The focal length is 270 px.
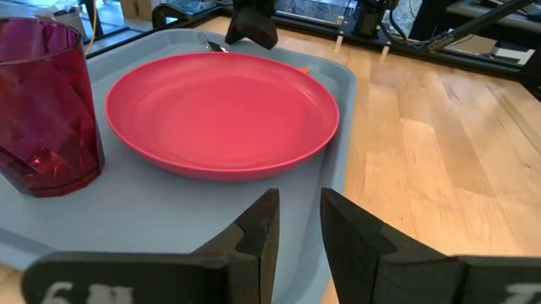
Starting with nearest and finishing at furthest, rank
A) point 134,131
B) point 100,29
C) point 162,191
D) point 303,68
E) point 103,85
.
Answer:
point 162,191
point 134,131
point 103,85
point 303,68
point 100,29

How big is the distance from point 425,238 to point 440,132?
20.8 centimetres

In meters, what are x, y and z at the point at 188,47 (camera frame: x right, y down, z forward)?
(-0.151, -0.192, 0.489)

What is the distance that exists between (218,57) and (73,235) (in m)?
0.29

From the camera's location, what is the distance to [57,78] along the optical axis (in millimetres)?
175

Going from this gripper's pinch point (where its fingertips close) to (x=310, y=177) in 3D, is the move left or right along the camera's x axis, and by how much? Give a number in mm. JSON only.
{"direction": "right", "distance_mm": 28}

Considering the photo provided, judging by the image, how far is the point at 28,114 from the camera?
0.571 feet

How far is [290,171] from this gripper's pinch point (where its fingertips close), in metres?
0.17

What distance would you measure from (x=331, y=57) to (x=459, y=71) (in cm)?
29.2

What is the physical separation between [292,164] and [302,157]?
1.0 centimetres

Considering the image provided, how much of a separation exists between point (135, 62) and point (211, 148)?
24.5 centimetres

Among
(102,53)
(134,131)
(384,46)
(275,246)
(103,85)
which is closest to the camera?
(275,246)

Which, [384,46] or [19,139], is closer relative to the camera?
[19,139]

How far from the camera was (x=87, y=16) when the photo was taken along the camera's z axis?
8.195 feet

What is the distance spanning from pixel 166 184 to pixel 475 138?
0.41m

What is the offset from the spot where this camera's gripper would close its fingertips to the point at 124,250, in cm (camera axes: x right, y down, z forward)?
(-11.5, 4.9, 8.3)

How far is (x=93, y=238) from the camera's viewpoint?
19.6cm

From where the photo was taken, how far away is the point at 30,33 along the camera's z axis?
207mm

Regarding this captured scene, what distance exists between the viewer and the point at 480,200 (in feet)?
0.94

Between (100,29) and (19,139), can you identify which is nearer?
(19,139)

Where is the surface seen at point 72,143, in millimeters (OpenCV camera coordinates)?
(-154, -8, 207)

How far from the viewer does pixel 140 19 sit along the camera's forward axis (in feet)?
9.78

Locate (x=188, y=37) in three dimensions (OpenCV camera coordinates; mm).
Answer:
(-156, -216, 501)

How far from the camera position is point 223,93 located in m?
0.36

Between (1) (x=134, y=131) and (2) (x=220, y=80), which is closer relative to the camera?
(1) (x=134, y=131)

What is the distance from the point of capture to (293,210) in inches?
9.52

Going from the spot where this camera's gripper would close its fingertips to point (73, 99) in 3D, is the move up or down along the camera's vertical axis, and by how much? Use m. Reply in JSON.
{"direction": "up", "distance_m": 0.058}
